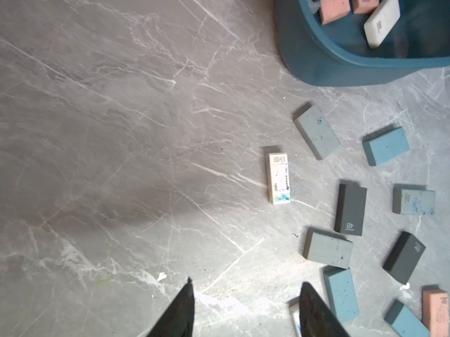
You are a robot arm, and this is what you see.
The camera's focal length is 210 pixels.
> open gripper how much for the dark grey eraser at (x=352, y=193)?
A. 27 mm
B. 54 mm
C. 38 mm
A.
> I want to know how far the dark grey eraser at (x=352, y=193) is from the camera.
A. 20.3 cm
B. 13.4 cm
A.
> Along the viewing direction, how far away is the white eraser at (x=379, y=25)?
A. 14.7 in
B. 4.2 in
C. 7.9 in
C.
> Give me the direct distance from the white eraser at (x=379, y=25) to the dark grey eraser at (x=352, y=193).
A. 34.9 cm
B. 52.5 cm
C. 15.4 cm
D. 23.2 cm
C.
